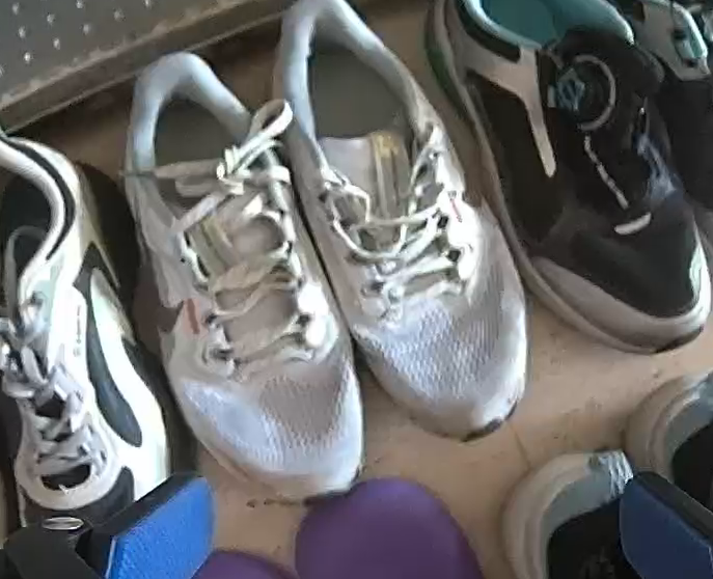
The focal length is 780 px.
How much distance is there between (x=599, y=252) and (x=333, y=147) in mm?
151

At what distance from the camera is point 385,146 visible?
0.390m

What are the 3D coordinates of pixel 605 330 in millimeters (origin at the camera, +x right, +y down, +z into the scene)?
(136, 22, 414)

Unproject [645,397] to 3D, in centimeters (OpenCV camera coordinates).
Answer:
(16.9, 6.3, 43.5)

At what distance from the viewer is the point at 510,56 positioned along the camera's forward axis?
1.324 ft

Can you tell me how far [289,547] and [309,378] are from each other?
0.099 meters

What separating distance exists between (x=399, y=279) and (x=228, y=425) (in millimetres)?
117

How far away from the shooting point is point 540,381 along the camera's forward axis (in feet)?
1.444

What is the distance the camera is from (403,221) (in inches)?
15.04

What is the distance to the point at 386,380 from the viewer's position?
40.7 centimetres

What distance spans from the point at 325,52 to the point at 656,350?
0.245m

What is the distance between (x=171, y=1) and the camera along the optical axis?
440 mm

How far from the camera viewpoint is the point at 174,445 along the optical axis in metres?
0.416

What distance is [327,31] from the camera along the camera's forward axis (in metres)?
0.399

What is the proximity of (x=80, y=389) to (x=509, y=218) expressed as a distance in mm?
249

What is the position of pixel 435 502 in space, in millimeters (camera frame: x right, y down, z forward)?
(43, 118, 420)

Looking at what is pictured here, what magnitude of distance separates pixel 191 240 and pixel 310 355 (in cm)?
8.5

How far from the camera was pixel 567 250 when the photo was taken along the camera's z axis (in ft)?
1.349
